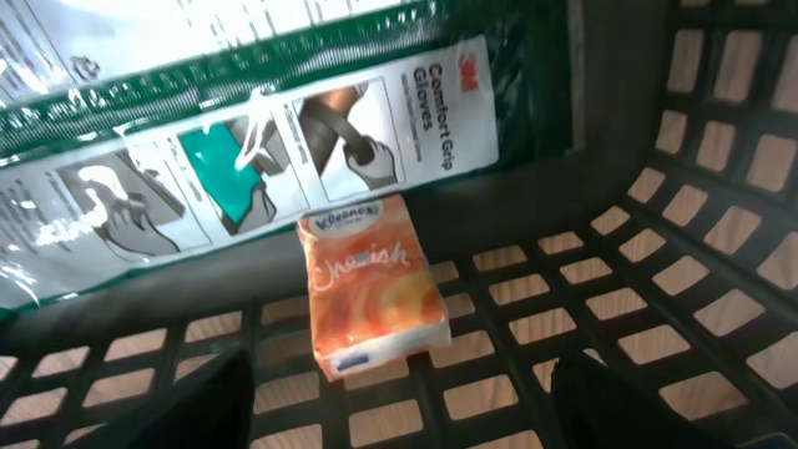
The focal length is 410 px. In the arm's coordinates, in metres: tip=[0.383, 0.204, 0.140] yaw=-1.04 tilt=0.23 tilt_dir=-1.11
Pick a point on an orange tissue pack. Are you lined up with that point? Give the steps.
Orange tissue pack: pixel (372, 287)
Where the gripper would land: (346, 193)
Error right in the picture ≈ 0.003 m
Error up in the picture ≈ -0.019 m
Picture right, in the arm's axes = (cos(yaw), sin(yaw)) = (cos(-1.04), sin(-1.04)) = (0.506, -0.862)
Picture up, in the arm's axes = (-sin(yaw), cos(yaw)) = (0.862, 0.506)
Move = error right × picture right + error up × picture up = 0.003 × (0.506, -0.862) + (-0.019) × (0.862, 0.506) = (-0.015, -0.012) m
Goal = tip + move = (0.383, 0.204) + (-0.015, -0.012) = (0.368, 0.192) m
Length of the move = √((-0.015)² + (-0.012)²) = 0.019 m
Lined up (within 0.02 m)? 0.019 < 0.02, so yes
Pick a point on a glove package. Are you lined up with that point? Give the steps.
Glove package: pixel (249, 125)
Where the gripper would land: (346, 193)
Error right in the picture ≈ -0.038 m
Error up in the picture ≈ 0.034 m
Picture right, in the arm's axes = (cos(yaw), sin(yaw)) = (cos(-1.04), sin(-1.04)) = (0.506, -0.862)
Picture up, in the arm's axes = (-sin(yaw), cos(yaw)) = (0.862, 0.506)
Move = error right × picture right + error up × picture up = -0.038 × (0.506, -0.862) + 0.034 × (0.862, 0.506) = (0.010, 0.050) m
Goal = tip + move = (0.383, 0.204) + (0.010, 0.050) = (0.393, 0.254) m
Length of the move = √(0.010² + 0.050²) = 0.051 m
Lined up (within 0.02 m)? 0.051 ≥ 0.02, so no
